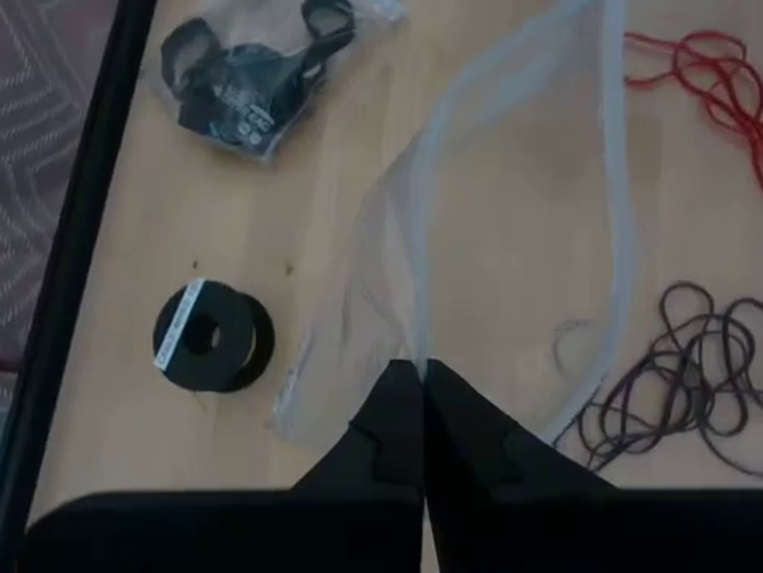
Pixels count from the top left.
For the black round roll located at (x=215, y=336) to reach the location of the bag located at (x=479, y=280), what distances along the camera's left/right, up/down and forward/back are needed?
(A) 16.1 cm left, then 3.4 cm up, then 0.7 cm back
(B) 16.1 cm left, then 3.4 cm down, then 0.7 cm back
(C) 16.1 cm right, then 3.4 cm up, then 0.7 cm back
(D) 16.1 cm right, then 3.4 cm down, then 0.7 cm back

(C)

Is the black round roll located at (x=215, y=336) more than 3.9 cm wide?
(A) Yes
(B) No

(A)

